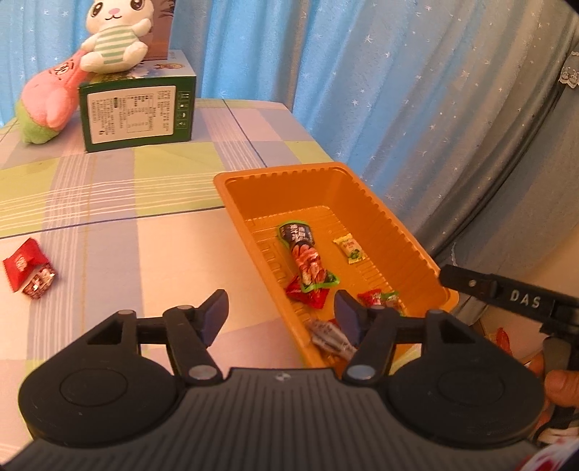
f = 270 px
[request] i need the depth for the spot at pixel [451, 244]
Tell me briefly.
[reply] The spot at pixel [451, 244] sits 1.163 m from the camera.
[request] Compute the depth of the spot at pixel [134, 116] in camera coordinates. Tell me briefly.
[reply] The depth of the spot at pixel [134, 116] is 0.371 m.
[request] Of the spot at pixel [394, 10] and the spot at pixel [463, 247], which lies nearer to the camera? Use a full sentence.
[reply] Of the spot at pixel [394, 10] and the spot at pixel [463, 247], the lower depth value goes to the spot at pixel [394, 10].
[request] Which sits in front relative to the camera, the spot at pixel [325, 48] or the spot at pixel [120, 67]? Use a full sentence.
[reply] Comparing the spot at pixel [325, 48] and the spot at pixel [120, 67], the smaller distance from the camera belongs to the spot at pixel [120, 67].
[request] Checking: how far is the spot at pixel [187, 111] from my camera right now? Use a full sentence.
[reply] Seen from the camera, the spot at pixel [187, 111] lies at a depth of 0.411 m.
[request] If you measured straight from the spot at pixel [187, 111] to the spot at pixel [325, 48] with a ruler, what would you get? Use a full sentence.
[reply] The segment joining the spot at pixel [187, 111] and the spot at pixel [325, 48] has a length of 0.477 m.
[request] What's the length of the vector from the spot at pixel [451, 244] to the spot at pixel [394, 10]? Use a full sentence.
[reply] Taking depth into account, the spot at pixel [451, 244] and the spot at pixel [394, 10] are 1.079 m apart.
